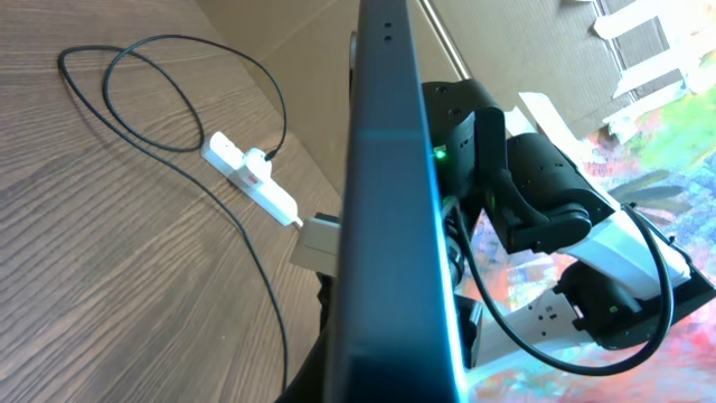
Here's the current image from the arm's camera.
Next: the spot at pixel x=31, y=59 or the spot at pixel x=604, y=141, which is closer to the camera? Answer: the spot at pixel x=31, y=59
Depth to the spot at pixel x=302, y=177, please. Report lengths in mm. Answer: 859 mm
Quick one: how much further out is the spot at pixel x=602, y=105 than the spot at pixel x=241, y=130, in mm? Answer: 144 mm
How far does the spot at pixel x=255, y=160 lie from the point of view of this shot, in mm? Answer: 600 mm
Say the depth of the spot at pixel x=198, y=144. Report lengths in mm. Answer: 579 mm
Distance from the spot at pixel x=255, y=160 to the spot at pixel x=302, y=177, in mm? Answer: 262 mm
